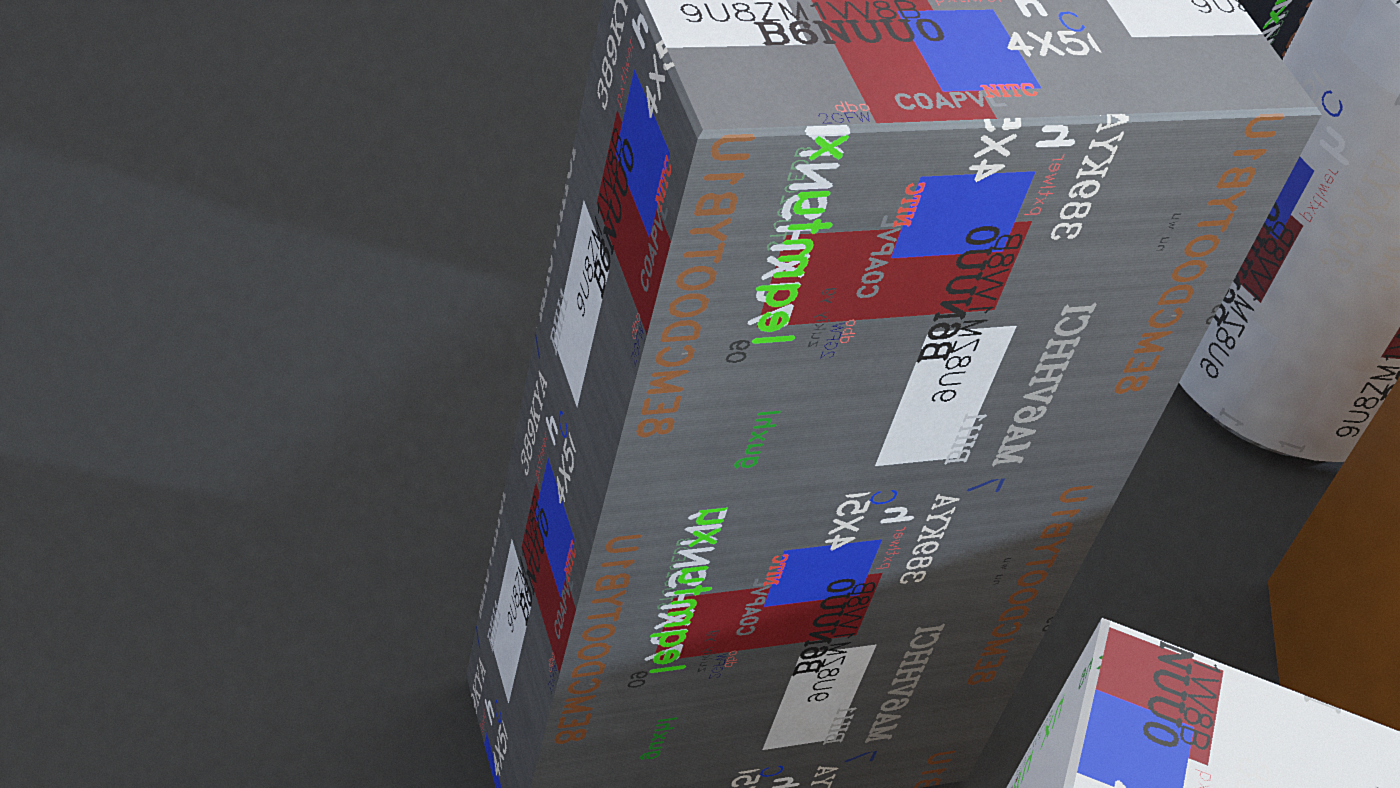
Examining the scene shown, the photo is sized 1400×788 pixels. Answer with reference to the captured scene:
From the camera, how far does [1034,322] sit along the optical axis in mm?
299

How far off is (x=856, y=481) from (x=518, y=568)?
0.068m

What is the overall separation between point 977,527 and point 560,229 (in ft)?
0.282

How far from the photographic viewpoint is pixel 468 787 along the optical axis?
38.0 centimetres

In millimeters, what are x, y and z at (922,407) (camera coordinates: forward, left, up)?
(307, -34, -2)

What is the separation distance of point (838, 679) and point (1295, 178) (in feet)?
0.542

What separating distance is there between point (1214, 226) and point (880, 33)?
0.060m

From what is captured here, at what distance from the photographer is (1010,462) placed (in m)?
0.325

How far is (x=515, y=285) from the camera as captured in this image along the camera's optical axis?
47.6 cm

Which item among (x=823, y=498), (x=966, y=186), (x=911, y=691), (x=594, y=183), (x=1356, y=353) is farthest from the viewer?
(x=1356, y=353)

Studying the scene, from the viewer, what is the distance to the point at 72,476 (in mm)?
411

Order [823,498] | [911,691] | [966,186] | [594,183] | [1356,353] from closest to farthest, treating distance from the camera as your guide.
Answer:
1. [966,186]
2. [594,183]
3. [823,498]
4. [911,691]
5. [1356,353]

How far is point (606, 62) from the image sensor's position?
11.15 inches

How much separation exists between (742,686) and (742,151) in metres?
0.126

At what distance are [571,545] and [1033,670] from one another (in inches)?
5.70

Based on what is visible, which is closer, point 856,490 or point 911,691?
point 856,490

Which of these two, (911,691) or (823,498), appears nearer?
(823,498)

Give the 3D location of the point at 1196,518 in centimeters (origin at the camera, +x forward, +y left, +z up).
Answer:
(46.8, -11.4, -2.9)

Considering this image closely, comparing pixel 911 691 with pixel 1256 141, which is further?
pixel 911 691

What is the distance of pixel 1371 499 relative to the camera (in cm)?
41.1

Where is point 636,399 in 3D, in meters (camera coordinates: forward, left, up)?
(0.286, 0.009, -0.001)

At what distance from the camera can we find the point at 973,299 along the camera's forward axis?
29.1 centimetres

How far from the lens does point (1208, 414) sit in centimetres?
48.9
